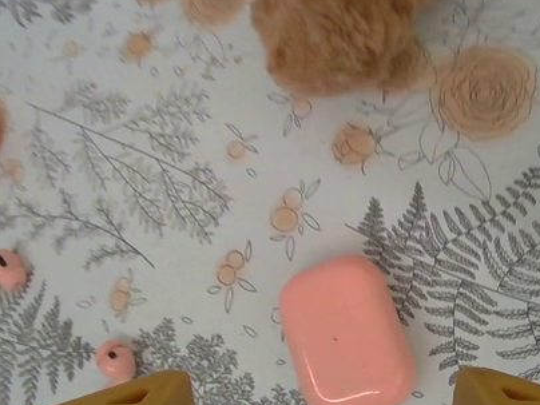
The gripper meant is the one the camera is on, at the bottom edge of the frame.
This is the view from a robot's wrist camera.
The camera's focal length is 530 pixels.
Is the salmon-pink rounded-square charging case at column 344, row 337 on the gripper's line, within 0.033 m?
A) Yes B) No
B

The tiny salmon-pink plastic earbuds at column 2, row 272 left of the gripper?
A) No B) Yes
B

how much further does the gripper need to advance to be level with the tiny salmon-pink plastic earbuds at column 2, row 272
A) 0.246 m B) 0.161 m C) 0.105 m D) 0.375 m
B

